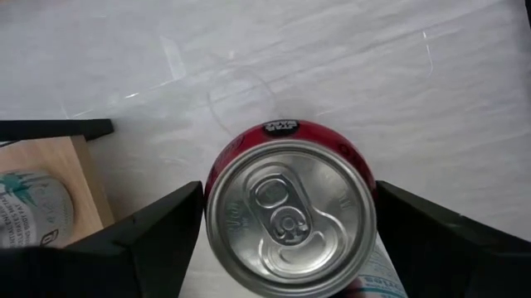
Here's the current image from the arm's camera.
1. Left or right: which lateral move takes the gripper toward the white can at pixel [36, 202]?
left
2. Tell me the move, in the camera's own directions (left/right, up/down, forward/back), that brings the white can at pixel [36, 202] to where the red cola can at pixel [290, 187] is.
13.9cm to the right / 1.9cm up / 6.8cm back
